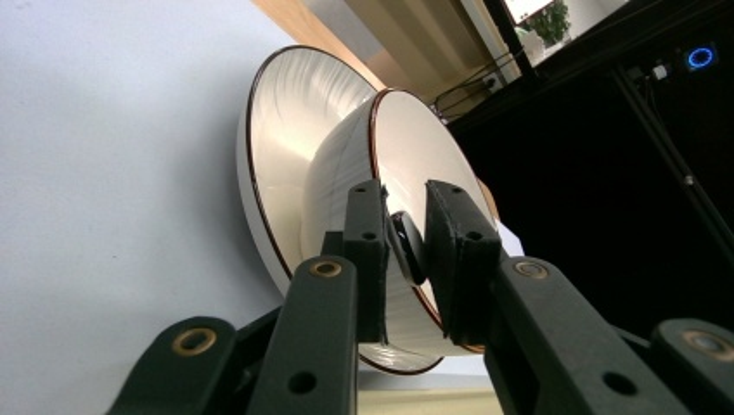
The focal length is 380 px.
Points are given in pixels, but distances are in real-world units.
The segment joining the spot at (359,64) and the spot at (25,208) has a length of 34.3 cm.
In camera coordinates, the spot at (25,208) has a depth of 10.1 cm.
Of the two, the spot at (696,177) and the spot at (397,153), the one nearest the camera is the spot at (397,153).
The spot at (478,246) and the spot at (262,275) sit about 10.6 cm from each other.
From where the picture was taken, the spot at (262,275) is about 15.7 cm away.
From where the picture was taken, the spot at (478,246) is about 7.8 cm away.
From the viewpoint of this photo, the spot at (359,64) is 39.7 cm away.
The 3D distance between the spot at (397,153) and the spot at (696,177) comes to 134.2 cm.
